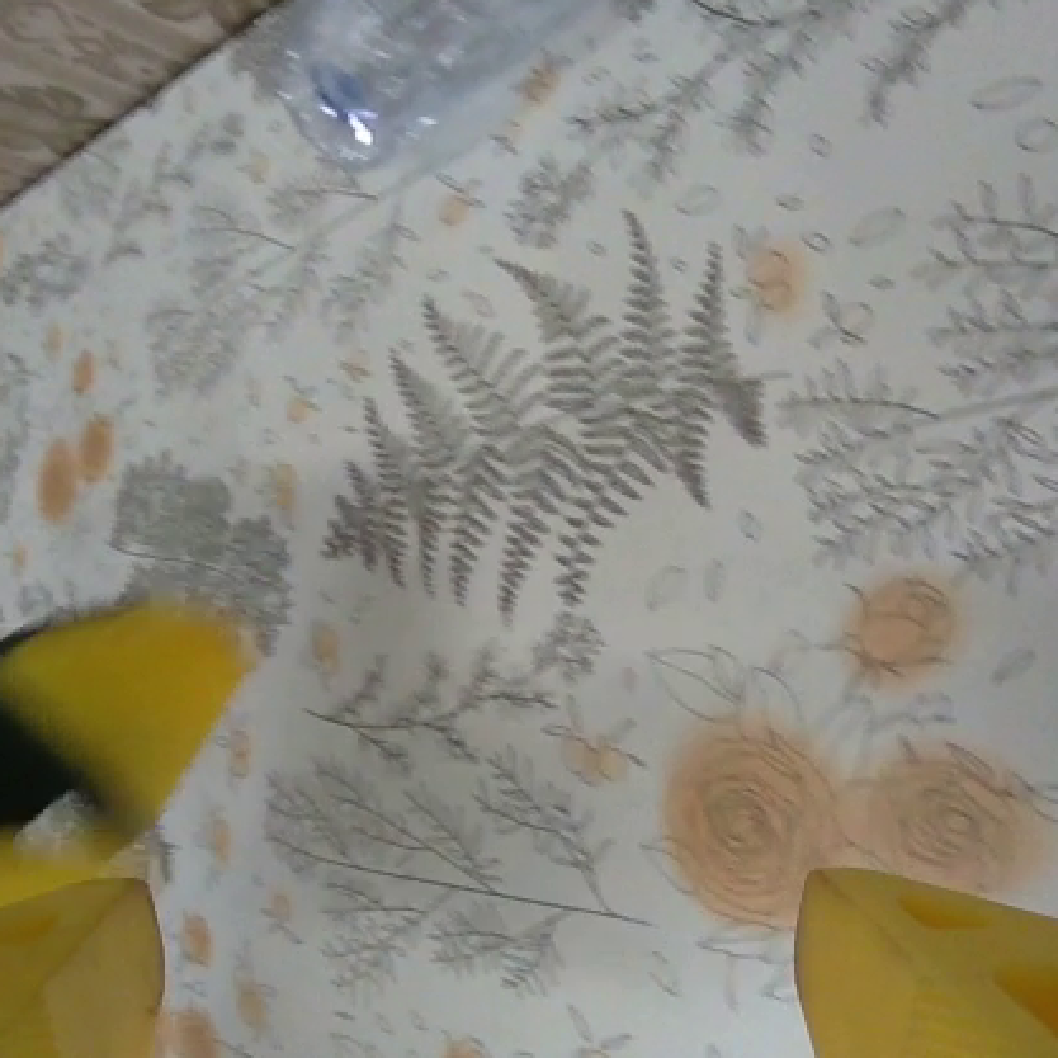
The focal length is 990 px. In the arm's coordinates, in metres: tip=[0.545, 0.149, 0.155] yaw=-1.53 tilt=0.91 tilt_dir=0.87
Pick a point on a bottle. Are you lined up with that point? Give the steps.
Bottle: at (404, 24)
Going straight down, the gripper lands at: (959, 784)
Offset right in the picture ≈ -0.142 m
Offset up in the picture ≈ 0.226 m
Picture right, in the arm's axes = (cos(yaw), sin(yaw)) = (cos(-1.53), sin(-1.53)) = (0.041, -0.999)
Picture up, in the arm's axes = (-sin(yaw), cos(yaw)) = (0.999, 0.041)
Move = offset right · picture right + offset up · picture up = -0.142 · (0.041, -0.999) + 0.226 · (0.999, 0.041) = (0.220, 0.151) m
New position = tip + move = (0.545, 0.149) + (0.220, 0.151) = (0.765, 0.300) m
Length of the move = √(0.220² + 0.151²) = 0.267 m
Lined up (within 0.02 m)? 0.267 ≥ 0.02, so no
